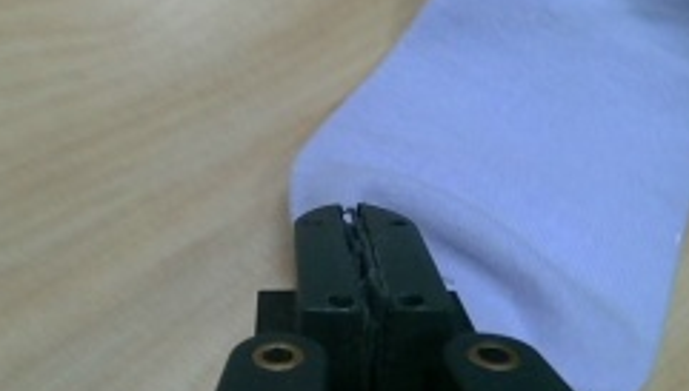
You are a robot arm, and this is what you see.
* **sensor-to-surface at column 527, row 98 distance (inches):** 6.3
* **depth at the surface at column 364, row 164 (inches):** 5.1
* **the surface at column 398, row 189/the surface at column 152, row 81 farther from lens:** surface at column 152, row 81
